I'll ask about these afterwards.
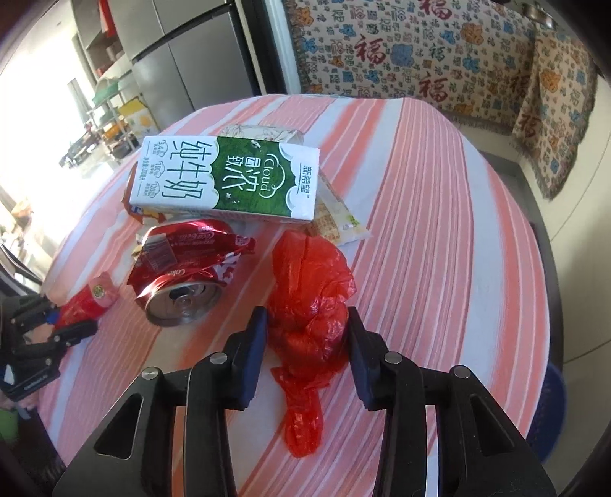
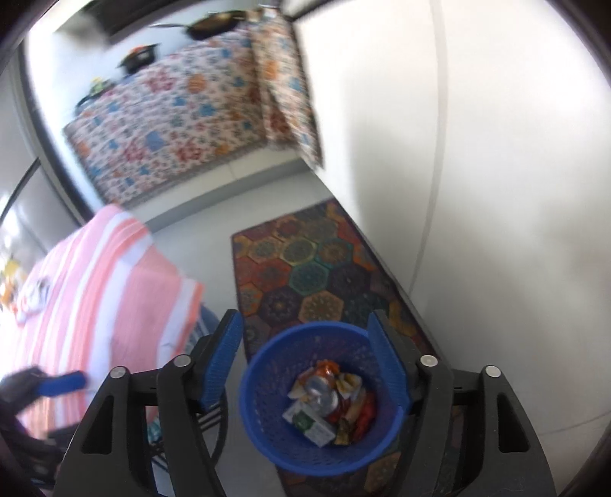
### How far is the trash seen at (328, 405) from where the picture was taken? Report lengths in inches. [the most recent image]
That's 17.4 inches.

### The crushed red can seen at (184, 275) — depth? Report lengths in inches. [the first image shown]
The depth is 4.5 inches.

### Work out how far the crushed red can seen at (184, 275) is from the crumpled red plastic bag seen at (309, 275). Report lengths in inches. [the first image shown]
roughly 2.7 inches

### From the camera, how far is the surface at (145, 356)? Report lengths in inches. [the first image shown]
Looks like 5.3 inches.

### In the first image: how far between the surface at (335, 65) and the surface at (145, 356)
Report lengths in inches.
Just about 39.7 inches.

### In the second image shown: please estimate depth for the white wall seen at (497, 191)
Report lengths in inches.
Looks like 7.3 inches.

